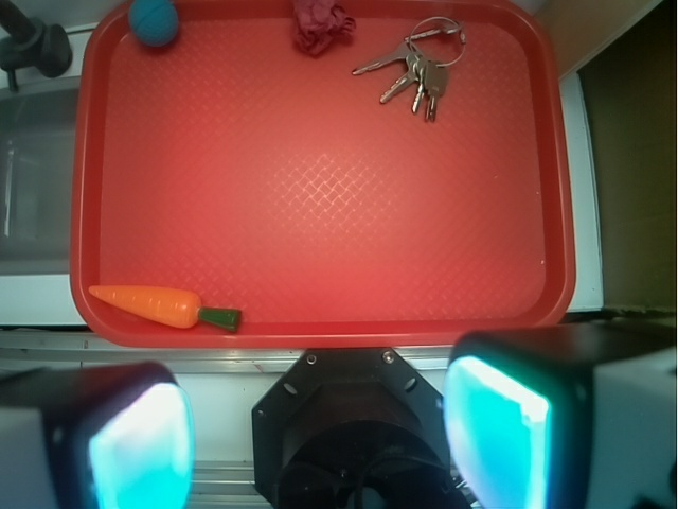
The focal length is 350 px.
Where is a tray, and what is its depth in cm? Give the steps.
Location: (318, 191)
Edge pixels: (74, 173), (567, 173)
Size in the image = 567 − 74 = 493 px
True size ≈ 41.9 cm
Depth = focal length × true size / size in the image = 350 × 41.9 / 493 = 29.7 cm
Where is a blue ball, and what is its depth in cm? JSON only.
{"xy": [155, 21], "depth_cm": 28.3}
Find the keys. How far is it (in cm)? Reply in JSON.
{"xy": [415, 70], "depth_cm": 30.1}
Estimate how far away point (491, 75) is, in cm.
30.5
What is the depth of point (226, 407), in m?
0.296
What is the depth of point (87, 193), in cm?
28.7
